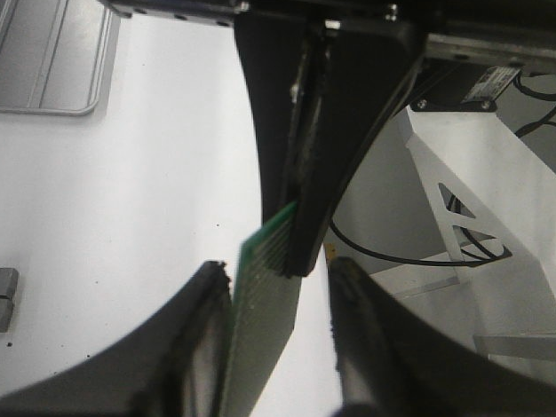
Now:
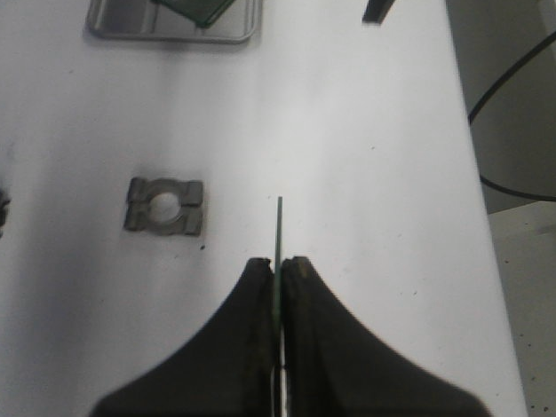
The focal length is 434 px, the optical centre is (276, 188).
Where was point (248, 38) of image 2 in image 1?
[91, 110]
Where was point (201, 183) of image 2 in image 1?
[13, 271]
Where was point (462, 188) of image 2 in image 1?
hidden
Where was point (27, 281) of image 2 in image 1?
out of view
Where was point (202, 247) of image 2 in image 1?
[10, 344]
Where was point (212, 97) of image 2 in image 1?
[43, 172]
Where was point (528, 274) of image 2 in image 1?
hidden
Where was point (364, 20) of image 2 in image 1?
moved
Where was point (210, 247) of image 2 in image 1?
[19, 344]
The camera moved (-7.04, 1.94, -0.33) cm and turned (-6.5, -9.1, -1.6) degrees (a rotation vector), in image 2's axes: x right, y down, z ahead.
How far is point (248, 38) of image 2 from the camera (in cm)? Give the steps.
Same point in image 1: (91, 110)
Lens distortion: small
With the camera's turn undone = (91, 110) rotated by (6.5, 9.1, 1.6) degrees = (167, 59)
Parallax in x = 167 - 248 = -81 px
Pixels from centre = 167 - 276 = -109 px
Depth = (focal length * move right - pixels from centre * move ahead) / parallax = (434 * (-7.04) - (-109) * (-0.33)) / (-81) = (-3055.36 - 35.97) / (-81) = -3091.33 / (-81) = 38.2 cm
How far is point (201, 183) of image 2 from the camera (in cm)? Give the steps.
Same point in image 1: (13, 271)
Lens distortion: small
With the camera's turn undone = (13, 271) rotated by (6.5, 9.1, 1.6) degrees = (101, 211)
Parallax in x = 101 - 201 = -100 px
Pixels from centre = 101 - 276 = -175 px
Depth = (focal length * move right - pixels from centre * move ahead) / parallax = (434 * (-7.04) - (-175) * (-0.33)) / (-100) = (-3055.36 - 57.75) / (-100) = -3113.11 / (-100) = 31.1 cm
